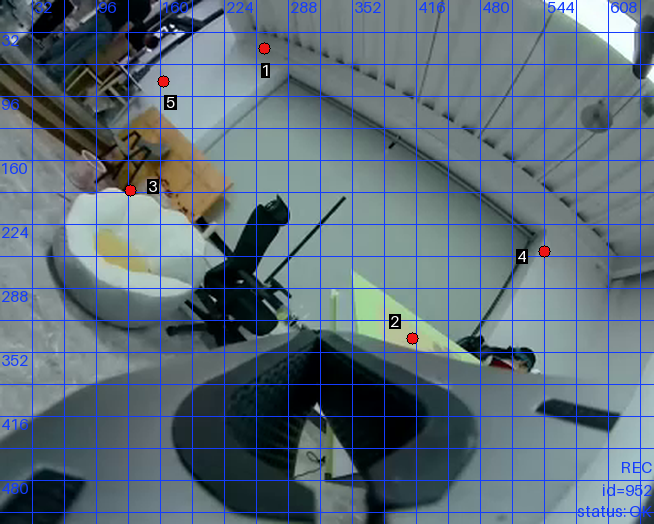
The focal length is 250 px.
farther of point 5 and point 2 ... Point 5.
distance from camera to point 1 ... 7.9 feet.
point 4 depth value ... 5.7 feet.
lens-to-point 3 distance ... 6.7 feet.
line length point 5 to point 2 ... 13.7 feet.
